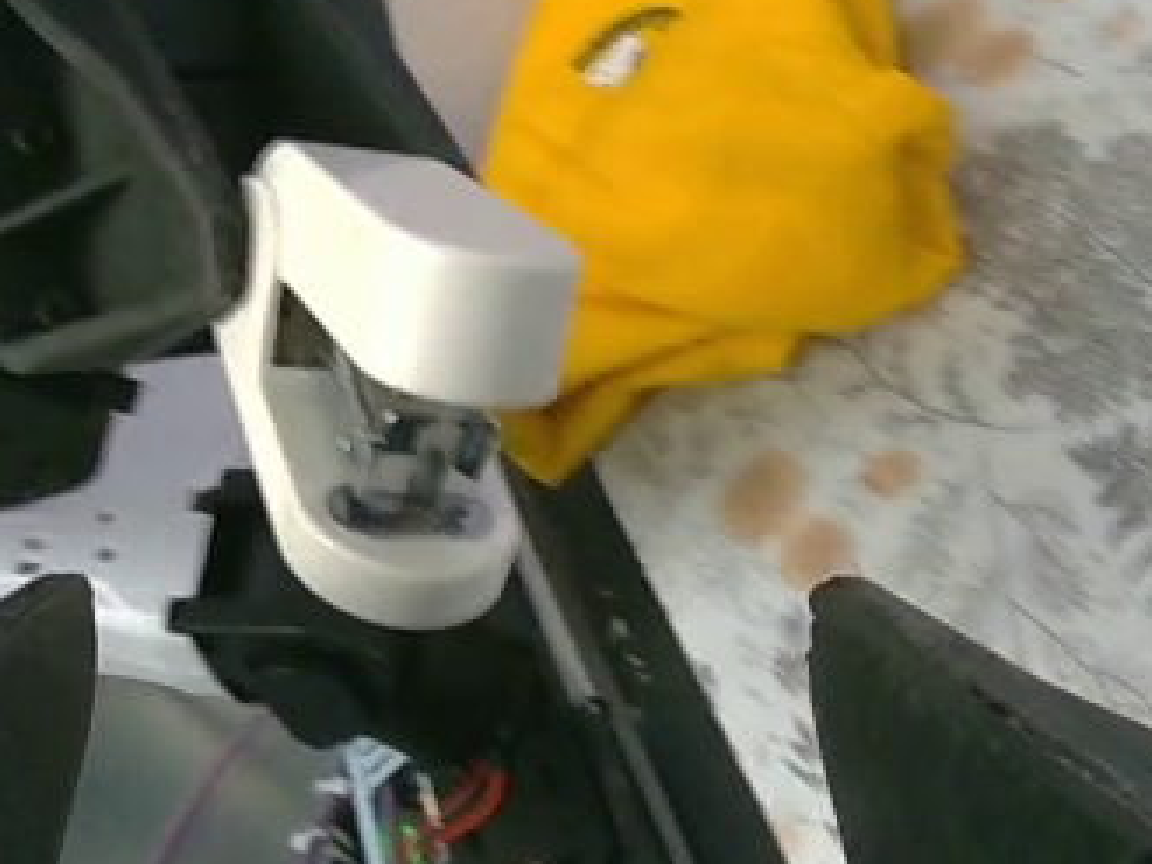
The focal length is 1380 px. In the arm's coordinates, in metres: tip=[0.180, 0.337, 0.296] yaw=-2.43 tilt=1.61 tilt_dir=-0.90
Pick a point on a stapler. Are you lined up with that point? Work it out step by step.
Stapler: at (393, 372)
Where the gripper would land if it went straight down: (450, 609)
Offset right in the picture ~ 0.014 m (measured parallel to the ground, though from here the point appears left of the landing spot)
Offset up in the picture ~ 0.010 m
Picture right, in the arm's axes = (cos(yaw), sin(yaw)) = (cos(-2.43), sin(-2.43)) = (-0.757, -0.653)
Picture up, in the arm's axes = (-sin(yaw), cos(yaw)) = (0.653, -0.757)
Move = offset right * picture right + offset up * picture up = 0.014 * (-0.757, -0.653) + 0.010 * (0.653, -0.757) = (-0.004, -0.017) m
Target = tip + move = (0.180, 0.337) + (-0.004, -0.017) = (0.176, 0.320) m
Length of the move = sqrt((-0.004)**2 + (-0.017)**2) = 0.017 m
Lined up (within 0.02 m)? 0.017 < 0.02, so yes
